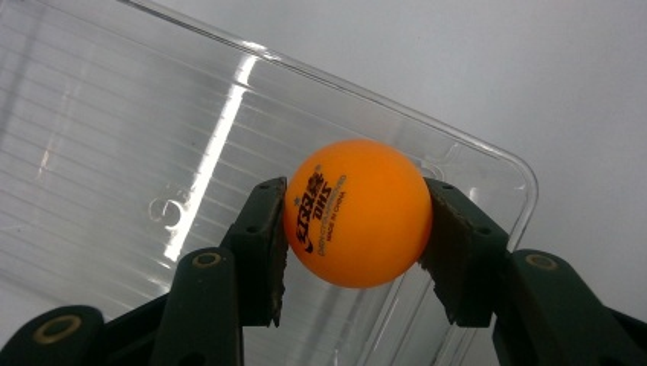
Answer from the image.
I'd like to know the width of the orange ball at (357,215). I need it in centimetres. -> 3.6 cm.
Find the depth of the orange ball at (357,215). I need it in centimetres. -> 7.2 cm.
